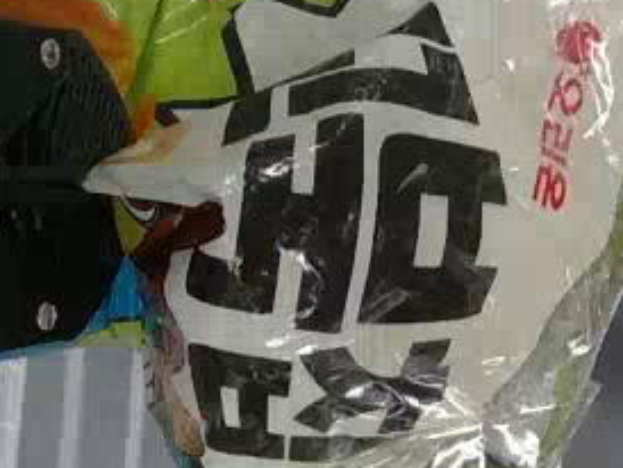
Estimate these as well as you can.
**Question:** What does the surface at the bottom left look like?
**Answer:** grey with lighter stripes

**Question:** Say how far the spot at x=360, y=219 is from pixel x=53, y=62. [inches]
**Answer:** 2.4 inches

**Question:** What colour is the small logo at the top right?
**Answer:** red

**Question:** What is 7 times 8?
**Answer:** Seven times eight is 56.

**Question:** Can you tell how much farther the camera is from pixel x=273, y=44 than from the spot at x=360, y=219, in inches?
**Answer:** 0.9 inches

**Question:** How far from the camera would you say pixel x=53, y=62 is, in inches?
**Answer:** 6.3 inches

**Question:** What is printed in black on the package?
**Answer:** large bold Korean lettering

